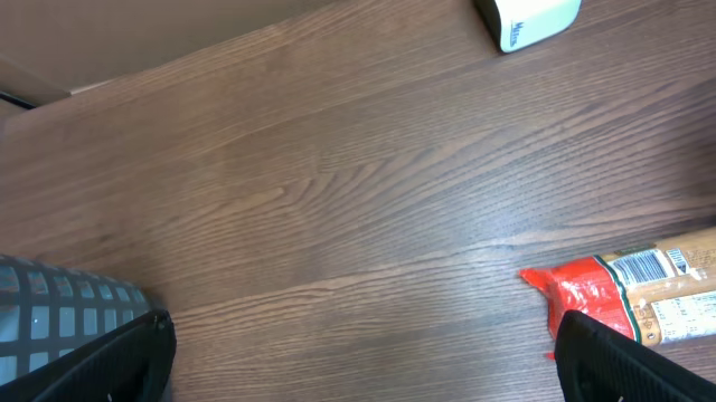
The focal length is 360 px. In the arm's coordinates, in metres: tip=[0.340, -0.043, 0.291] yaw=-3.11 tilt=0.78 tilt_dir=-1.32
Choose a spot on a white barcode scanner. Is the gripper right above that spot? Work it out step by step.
White barcode scanner: at (523, 21)
Going straight down, the gripper lands at: (420, 318)
Error right in the image ~ 0.126 m
Error up in the image ~ 0.308 m
Image right, in the arm's axes = (cos(yaw), sin(yaw)) = (cos(-3.11), sin(-3.11)) = (-1.000, -0.032)
Image up, in the arm's axes = (-sin(yaw), cos(yaw)) = (0.032, -1.000)
Move = error right * image right + error up * image up = 0.126 * (-1.000, -0.032) + 0.308 * (0.032, -1.000) = (-0.116, -0.312) m
Goal = tip + move = (0.340, -0.043) + (-0.116, -0.312) = (0.224, -0.355) m
Length of the move = sqrt((-0.116)**2 + (-0.312)**2) = 0.333 m
Lined up (within 0.02 m)? 0.333 >= 0.02, so no
